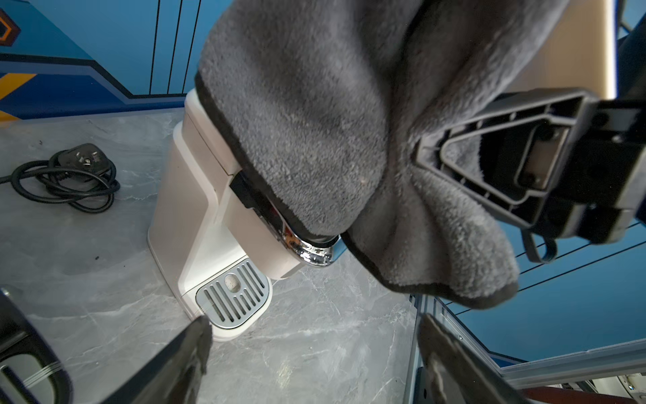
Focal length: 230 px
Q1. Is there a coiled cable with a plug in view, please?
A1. Yes, on the left.

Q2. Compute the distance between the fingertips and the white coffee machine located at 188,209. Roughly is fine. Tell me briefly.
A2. It's 190mm.

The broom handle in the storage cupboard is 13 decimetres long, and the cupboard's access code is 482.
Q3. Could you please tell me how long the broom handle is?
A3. The broom handle is 13 decimetres long.

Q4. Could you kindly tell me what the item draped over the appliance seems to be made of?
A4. Soft, fluffy fabric.

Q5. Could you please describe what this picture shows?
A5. A grey cloth held by a mechanical gripper hangs over a white coffee machine on a grey marbled surface, with a coiled black power cable to the left.

